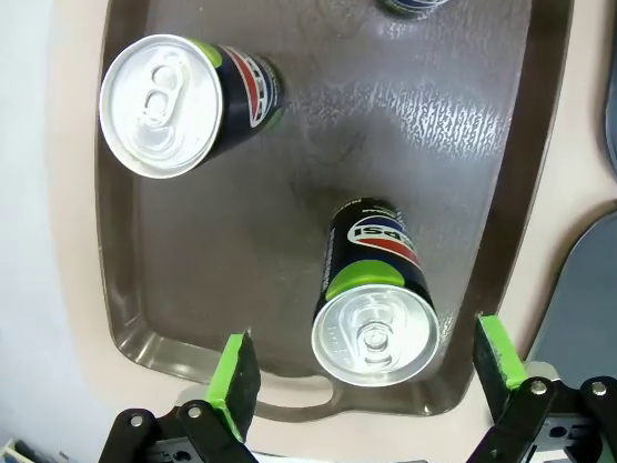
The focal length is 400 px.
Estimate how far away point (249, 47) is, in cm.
23.2
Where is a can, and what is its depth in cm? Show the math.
Pixel: (375, 323)
Edge pixels: (321, 292), (427, 292)
Apparent size = 427 − 321 = 106 px
Physical size ≈ 4.3 cm
Depth = focal length × physical size ÷ apparent size = 400 × 4.3 ÷ 106 = 16.2 cm
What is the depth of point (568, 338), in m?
0.299
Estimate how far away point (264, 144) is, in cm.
25.2
